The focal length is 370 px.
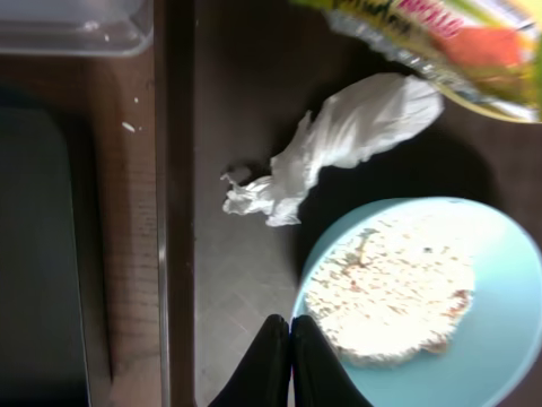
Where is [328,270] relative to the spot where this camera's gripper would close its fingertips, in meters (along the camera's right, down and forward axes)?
(0.026, 0.000, 0.091)

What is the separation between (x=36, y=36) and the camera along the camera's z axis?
0.538 feet

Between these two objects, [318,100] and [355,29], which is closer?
[355,29]

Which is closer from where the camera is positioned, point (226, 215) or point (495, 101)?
point (495, 101)

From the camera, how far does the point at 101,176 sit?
0.603 ft

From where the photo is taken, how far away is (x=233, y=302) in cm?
20.3

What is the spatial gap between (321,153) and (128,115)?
9.4cm

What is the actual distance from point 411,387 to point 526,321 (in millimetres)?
67

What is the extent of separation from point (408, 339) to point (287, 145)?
0.125m

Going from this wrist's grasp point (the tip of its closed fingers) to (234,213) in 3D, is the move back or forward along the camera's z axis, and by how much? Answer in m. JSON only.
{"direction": "forward", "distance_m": 0.095}

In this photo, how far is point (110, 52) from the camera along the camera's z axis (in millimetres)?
169

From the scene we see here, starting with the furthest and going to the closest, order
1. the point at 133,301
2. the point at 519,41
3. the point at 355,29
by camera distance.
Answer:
1. the point at 133,301
2. the point at 519,41
3. the point at 355,29

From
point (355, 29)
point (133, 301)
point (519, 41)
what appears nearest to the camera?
point (355, 29)

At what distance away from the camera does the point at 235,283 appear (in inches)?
7.91

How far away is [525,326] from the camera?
6.56 inches

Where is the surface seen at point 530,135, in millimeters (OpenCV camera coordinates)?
(141, -37, 192)

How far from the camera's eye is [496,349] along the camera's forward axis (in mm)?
176

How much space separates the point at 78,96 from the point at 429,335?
21.7 centimetres

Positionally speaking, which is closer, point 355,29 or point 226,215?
point 355,29

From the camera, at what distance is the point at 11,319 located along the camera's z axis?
0.198m

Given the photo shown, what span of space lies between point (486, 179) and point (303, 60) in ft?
0.389

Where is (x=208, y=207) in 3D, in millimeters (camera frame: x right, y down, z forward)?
(-32, 2, 190)

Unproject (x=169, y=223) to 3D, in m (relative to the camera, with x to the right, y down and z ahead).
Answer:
(-0.050, 0.010, 0.184)

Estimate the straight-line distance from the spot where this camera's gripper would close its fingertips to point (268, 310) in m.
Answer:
0.114

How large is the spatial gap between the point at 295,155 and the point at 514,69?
0.111 metres

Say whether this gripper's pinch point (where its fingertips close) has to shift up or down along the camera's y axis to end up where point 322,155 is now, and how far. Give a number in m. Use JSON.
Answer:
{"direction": "up", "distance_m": 0.056}

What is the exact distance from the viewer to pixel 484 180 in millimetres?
196
